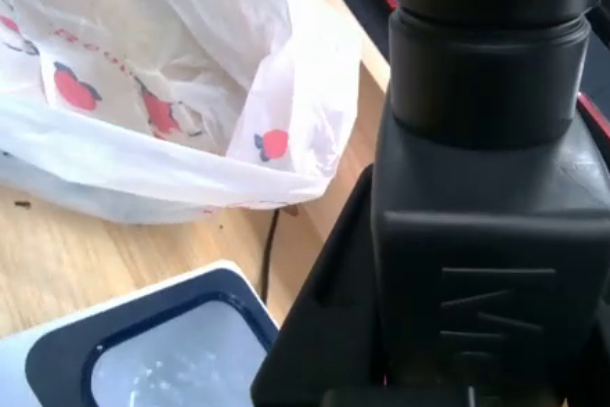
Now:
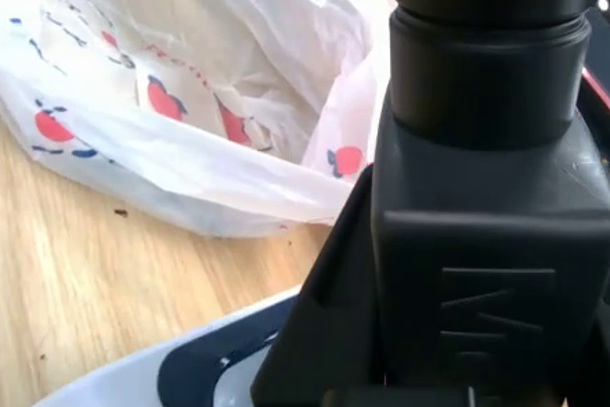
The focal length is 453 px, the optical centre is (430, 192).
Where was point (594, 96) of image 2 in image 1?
hidden
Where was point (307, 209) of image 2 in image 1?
[225, 194]
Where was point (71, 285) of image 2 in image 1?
out of view
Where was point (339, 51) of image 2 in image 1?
[268, 33]
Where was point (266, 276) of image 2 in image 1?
[192, 260]
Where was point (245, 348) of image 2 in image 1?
[130, 329]
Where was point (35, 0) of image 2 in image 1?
out of view
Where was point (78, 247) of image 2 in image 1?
out of view
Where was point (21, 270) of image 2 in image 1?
out of view
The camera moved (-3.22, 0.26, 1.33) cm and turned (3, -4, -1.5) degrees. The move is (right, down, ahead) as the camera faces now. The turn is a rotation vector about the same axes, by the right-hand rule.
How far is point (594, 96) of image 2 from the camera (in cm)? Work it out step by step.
In image 1: hidden, so can't triangulate
Estimated depth ≈ 220.3 cm
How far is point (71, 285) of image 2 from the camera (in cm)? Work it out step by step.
In image 1: out of view, so can't triangulate
Estimated depth ≈ 17.3 cm
